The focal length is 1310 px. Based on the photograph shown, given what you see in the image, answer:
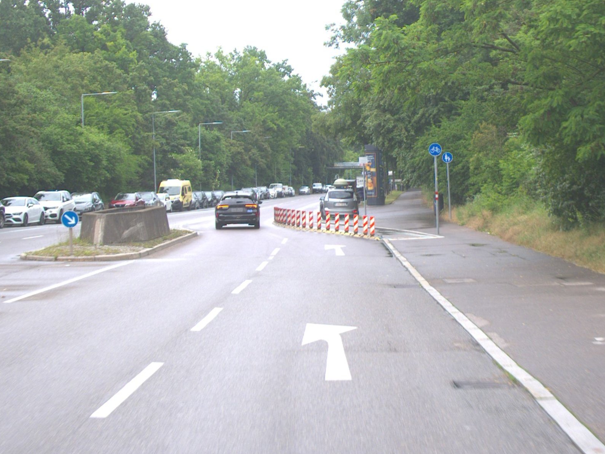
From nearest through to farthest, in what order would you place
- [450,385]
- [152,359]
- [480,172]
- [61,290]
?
[450,385] → [152,359] → [61,290] → [480,172]

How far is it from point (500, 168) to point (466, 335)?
101 feet

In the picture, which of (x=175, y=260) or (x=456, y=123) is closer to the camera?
(x=175, y=260)

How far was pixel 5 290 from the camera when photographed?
21765 mm

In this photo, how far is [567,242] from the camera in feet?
99.0

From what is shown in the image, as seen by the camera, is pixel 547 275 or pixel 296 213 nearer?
pixel 547 275

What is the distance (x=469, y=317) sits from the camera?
54.7ft

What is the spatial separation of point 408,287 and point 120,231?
13.5 meters

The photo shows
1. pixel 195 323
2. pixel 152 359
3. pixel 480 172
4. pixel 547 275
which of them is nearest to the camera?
pixel 152 359

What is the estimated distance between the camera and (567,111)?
26255 mm

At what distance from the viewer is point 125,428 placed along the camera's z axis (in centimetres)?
896

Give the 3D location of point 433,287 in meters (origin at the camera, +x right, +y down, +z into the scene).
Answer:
(2.33, 1.06, 23.15)

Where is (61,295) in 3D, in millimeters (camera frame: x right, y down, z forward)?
(-3826, 1074, 20841)

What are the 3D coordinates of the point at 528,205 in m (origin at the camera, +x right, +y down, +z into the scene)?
(6.95, -0.66, 40.24)

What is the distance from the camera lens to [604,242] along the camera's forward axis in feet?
93.4

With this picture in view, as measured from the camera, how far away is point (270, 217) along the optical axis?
51135mm

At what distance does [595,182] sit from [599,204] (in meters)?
3.14

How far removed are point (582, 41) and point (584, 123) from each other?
5.27 ft

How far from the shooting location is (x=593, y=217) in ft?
101

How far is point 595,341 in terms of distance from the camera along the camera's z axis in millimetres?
13459

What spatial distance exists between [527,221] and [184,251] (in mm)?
9790

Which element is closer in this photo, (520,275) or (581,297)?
(581,297)

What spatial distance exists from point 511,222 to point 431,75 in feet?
40.4
